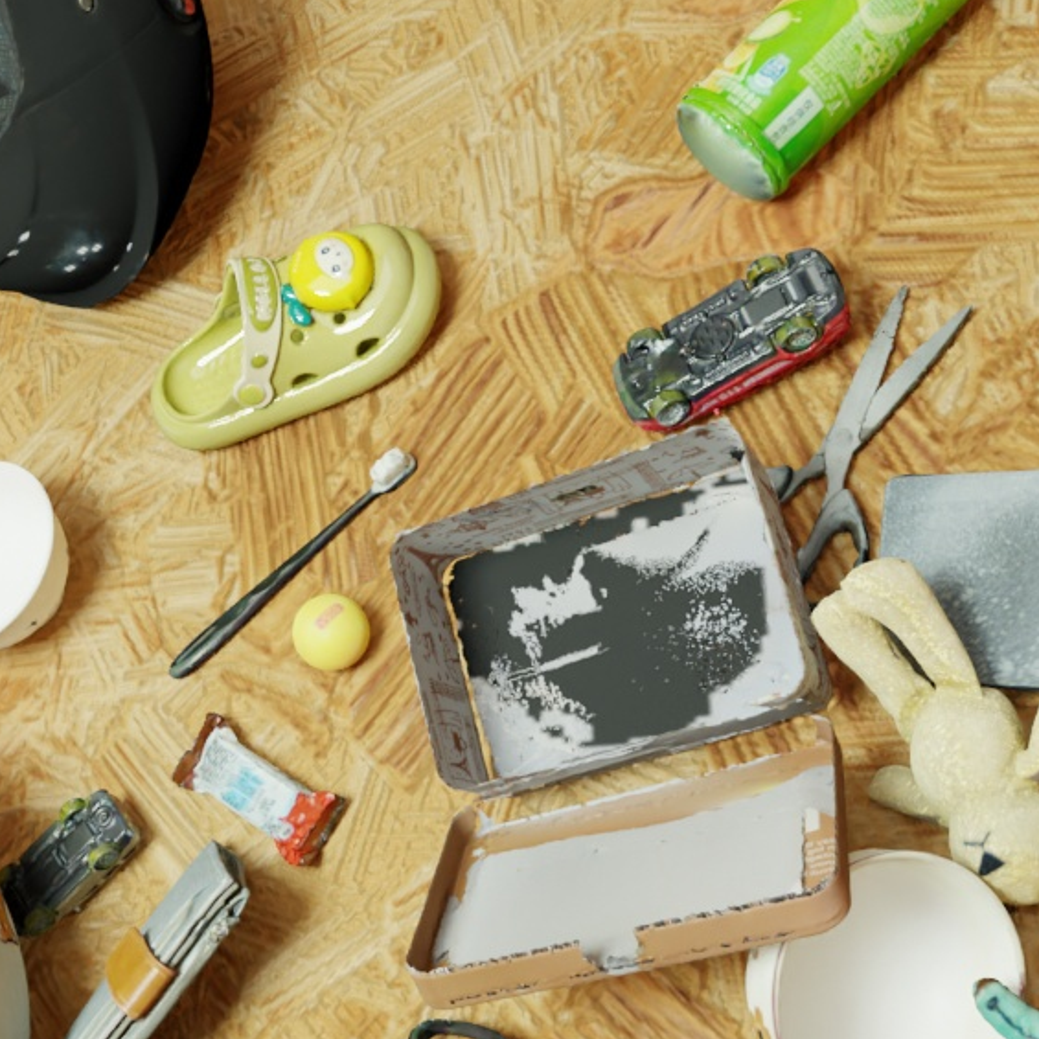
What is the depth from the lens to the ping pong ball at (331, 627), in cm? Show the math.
Opposite edges: (290, 632), (371, 632)
Real span across the line of sight ≈ 4.2 cm
Apparent span = 371 - 290 = 81 px
Focal length ≈ 1690 px
Distance = focal length * real span / apparent span = 1690 * 4.2 / 81 = 87.6 cm
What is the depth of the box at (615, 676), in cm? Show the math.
Opposite edges: (630, 452), (626, 975)
Real span across the line of sight ≈ 23.0 cm
Apparent span = sqrt((630 - 626)^2 + (975 - 452)^2) = 523 px
Distance = focal length * real span / apparent span = 1690 * 23.0 / 523 = 74.3 cm
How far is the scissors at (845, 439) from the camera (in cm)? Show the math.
Opposite edges: (908, 294), (798, 554)
Real span across the line of sight ≈ 13.5 cm
Apparent span = sqrt((908 - 798)^2 + (554 - 294)^2) = 282 px
Distance = focal length * real span / apparent span = 1690 * 13.5 / 282 = 80.9 cm
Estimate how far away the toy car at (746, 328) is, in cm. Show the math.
Opposite edges: (619, 399), (840, 277)
Real span across the line of sight ≈ 12.5 cm
Apparent span = sqrt((840 - 619)^2 + (399 - 277)^2) = 252 px
Distance = focal length * real span / apparent span = 1690 * 12.5 / 252 = 83.8 cm
